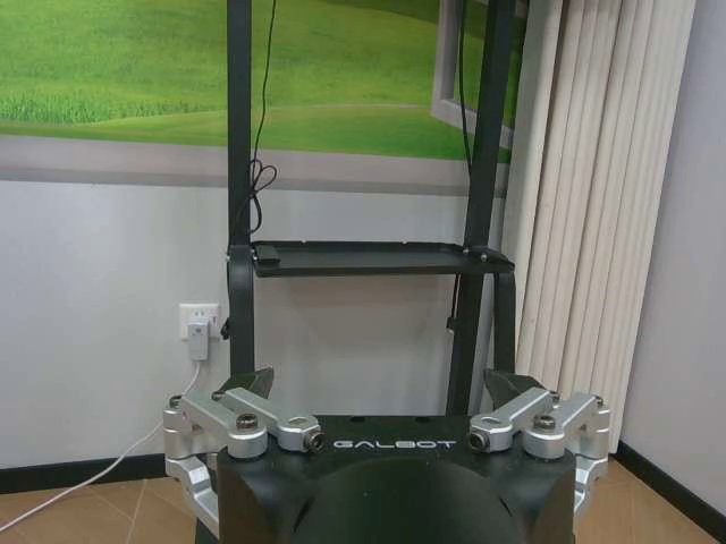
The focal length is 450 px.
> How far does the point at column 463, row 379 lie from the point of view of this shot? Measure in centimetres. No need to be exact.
107 centimetres from the camera.
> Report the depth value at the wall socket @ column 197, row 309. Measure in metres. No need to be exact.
Close to 0.99 metres.
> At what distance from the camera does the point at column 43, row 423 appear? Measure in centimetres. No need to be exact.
It's 97 centimetres away.
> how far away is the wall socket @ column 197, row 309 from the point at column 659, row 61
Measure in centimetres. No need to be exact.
Roughly 115 centimetres.
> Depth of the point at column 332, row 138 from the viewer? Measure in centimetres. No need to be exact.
That's 98 centimetres.
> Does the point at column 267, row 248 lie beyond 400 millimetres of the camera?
yep
